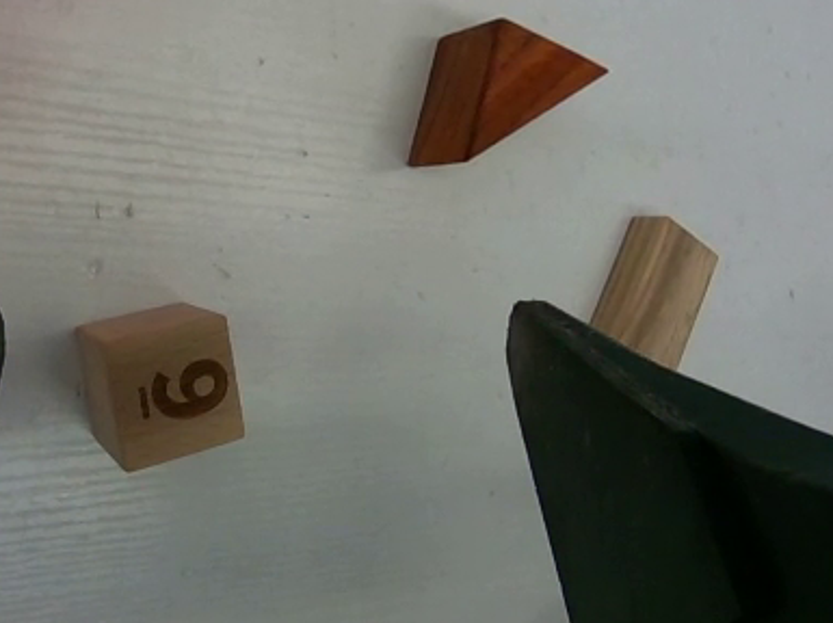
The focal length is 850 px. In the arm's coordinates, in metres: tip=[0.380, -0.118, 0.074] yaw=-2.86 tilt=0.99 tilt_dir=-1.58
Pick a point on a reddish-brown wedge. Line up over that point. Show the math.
Reddish-brown wedge: at (496, 89)
Where the gripper would land: (172, 345)
Offset right in the image ≈ 0.089 m
Offset up in the image ≈ 0.068 m
Image right, in the arm's axes = (cos(yaw), sin(yaw)) = (cos(-2.86), sin(-2.86)) = (-0.961, -0.278)
Image up, in the arm's axes = (-sin(yaw), cos(yaw)) = (0.278, -0.961)
Move = offset right × image right + offset up × image up = 0.089 × (-0.961, -0.278) + 0.068 × (0.278, -0.961) = (-0.067, -0.090) m
Goal = tip + move = (0.380, -0.118) + (-0.067, -0.090) = (0.313, -0.208) m
Distance to move = √((-0.067)² + (-0.090)²) = 0.112 m
Lined up to begin with (within 0.02 m)? 0.112 ≥ 0.02, so no
